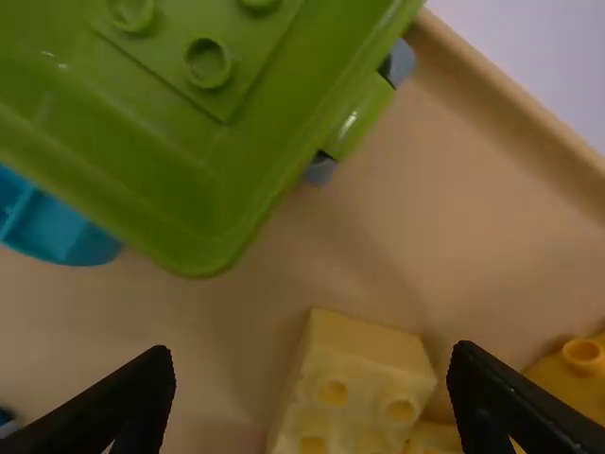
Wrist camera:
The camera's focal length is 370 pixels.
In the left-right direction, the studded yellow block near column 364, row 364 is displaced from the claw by 0.012 m to the right.
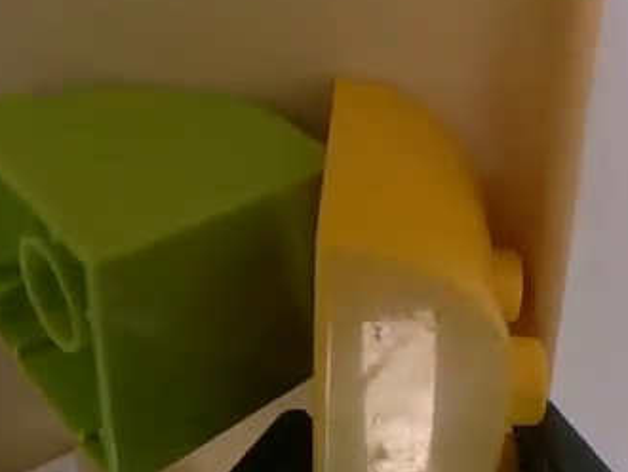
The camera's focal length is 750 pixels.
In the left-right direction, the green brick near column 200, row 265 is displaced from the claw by 0.020 m to the left.
